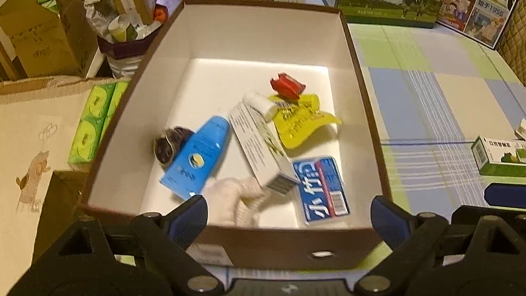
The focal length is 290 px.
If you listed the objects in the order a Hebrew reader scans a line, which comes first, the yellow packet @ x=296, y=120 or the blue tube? the yellow packet
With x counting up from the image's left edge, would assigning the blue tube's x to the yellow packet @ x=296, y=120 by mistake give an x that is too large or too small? too small
